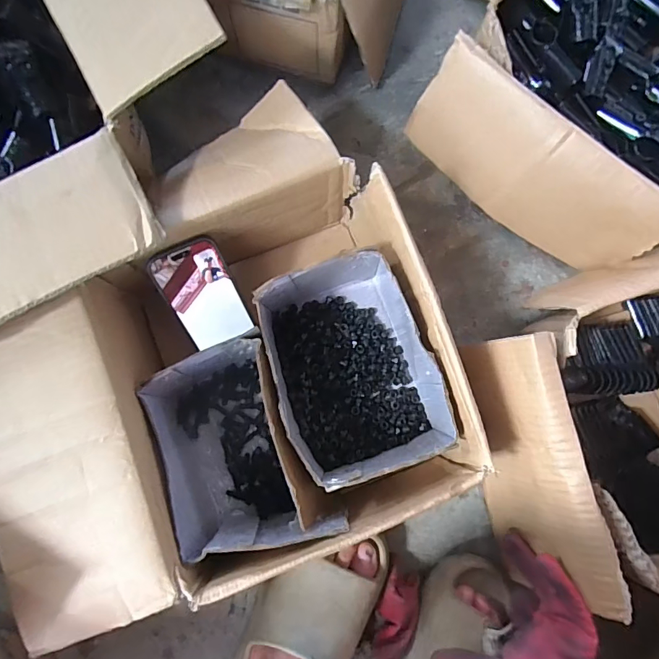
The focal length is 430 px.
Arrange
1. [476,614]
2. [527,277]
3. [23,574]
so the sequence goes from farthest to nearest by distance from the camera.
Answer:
[527,277]
[476,614]
[23,574]

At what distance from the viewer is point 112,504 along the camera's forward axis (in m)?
0.368

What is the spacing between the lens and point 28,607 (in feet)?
1.190

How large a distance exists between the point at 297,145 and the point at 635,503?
0.531 m

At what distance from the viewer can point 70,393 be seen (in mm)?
377

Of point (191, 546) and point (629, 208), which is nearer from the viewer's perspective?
point (191, 546)

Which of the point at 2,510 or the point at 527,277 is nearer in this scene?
the point at 2,510

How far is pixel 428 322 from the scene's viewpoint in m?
0.423

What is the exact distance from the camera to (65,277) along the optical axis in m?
0.361

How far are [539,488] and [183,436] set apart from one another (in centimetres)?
37.2

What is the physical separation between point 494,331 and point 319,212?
259 millimetres

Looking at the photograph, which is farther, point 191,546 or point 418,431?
point 418,431

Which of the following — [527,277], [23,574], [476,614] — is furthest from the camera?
[527,277]

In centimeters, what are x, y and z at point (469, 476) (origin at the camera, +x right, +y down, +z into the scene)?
(12.5, 13.2, 38.8)

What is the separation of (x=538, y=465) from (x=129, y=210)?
1.457 feet

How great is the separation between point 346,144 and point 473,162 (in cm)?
16.2

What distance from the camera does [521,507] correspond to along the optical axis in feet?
1.467

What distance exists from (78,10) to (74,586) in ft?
1.755

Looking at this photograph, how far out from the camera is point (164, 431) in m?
0.437

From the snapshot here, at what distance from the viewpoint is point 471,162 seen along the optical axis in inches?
20.16

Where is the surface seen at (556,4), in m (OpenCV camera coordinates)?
(0.260, -0.372, 0.496)

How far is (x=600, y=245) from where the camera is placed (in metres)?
0.504

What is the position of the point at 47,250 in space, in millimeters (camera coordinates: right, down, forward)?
(-237, -66, 365)
